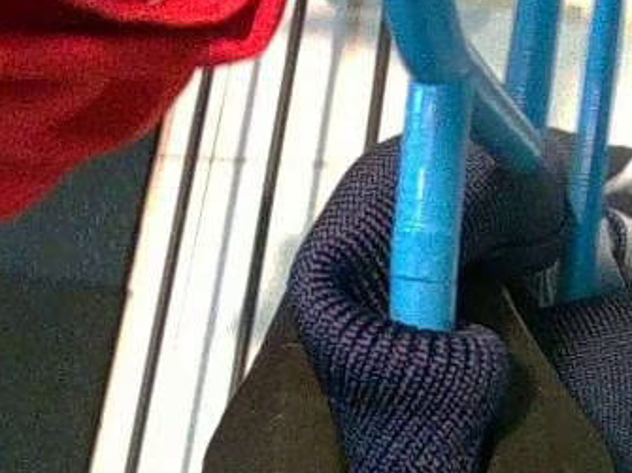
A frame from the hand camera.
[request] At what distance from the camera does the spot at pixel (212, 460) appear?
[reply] The spot at pixel (212, 460) sits about 7.6 cm away.
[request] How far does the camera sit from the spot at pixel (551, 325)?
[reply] It's about 10.0 cm away.
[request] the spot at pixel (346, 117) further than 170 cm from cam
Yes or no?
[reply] no
